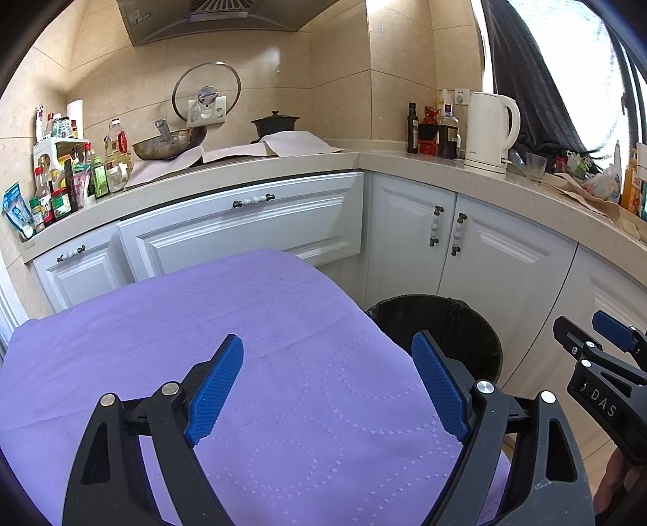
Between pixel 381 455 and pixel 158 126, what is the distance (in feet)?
2.463

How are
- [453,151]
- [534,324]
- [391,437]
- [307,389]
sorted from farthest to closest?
[453,151], [534,324], [307,389], [391,437]

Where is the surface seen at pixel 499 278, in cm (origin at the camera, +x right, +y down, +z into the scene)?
(42.3, 1.7, 50.2)

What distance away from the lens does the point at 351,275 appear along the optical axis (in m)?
1.019

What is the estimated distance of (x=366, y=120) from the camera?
0.852m

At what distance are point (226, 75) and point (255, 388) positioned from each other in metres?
1.245

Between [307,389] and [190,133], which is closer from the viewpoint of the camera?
[307,389]

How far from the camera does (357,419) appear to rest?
7.79 inches

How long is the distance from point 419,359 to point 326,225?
72.4cm

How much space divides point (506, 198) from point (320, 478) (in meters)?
0.566

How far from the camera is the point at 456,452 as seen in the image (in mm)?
153

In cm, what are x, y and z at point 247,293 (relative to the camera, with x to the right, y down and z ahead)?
(-12.5, 3.5, 37.5)

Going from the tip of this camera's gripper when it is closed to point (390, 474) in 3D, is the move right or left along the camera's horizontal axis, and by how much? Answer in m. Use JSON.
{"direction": "right", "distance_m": 0.052}

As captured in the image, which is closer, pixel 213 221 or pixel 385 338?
pixel 385 338

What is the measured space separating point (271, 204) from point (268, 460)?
628mm

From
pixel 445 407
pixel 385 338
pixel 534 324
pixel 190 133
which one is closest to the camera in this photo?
pixel 445 407

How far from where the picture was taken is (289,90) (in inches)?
40.47

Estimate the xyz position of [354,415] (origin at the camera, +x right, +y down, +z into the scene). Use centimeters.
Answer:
(2.5, 13.4, 20.2)

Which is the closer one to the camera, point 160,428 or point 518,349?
point 160,428

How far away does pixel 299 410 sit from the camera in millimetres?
208

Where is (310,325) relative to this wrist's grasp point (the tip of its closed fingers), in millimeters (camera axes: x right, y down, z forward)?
(-21, 33, 181)

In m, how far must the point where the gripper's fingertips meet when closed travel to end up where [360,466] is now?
0.132

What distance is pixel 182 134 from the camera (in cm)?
62.7

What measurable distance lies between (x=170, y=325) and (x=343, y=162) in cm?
69.5

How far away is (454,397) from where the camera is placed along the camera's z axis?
68 millimetres

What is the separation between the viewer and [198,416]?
0.064 meters

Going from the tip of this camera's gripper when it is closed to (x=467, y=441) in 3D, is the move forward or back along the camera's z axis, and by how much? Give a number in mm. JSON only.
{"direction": "back", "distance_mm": 78}
